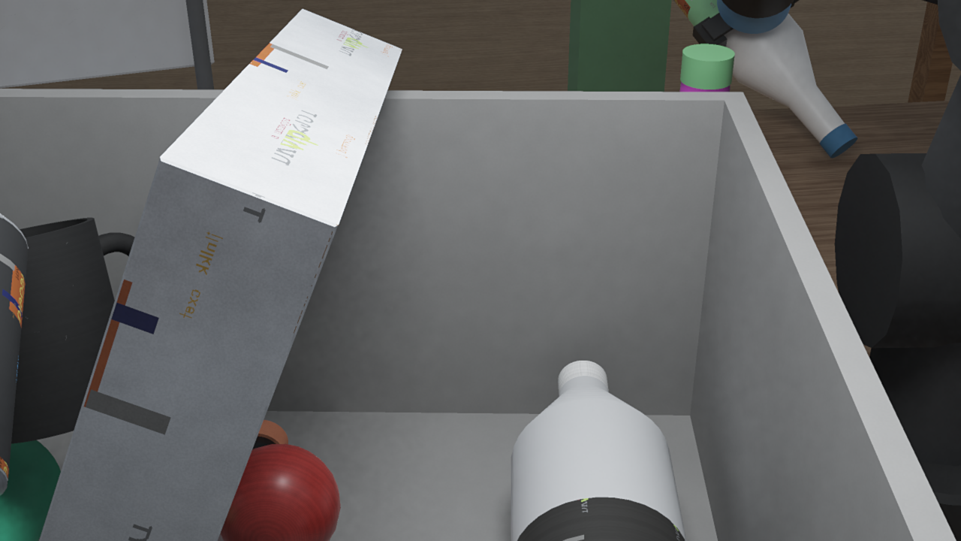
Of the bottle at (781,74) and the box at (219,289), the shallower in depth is the box.
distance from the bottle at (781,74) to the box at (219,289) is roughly 823 mm
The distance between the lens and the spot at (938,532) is 342 mm.
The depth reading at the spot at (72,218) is 684 mm.
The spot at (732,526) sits 607 mm from the camera.
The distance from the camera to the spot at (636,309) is 707 mm.
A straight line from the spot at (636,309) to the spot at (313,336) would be 201 mm long.
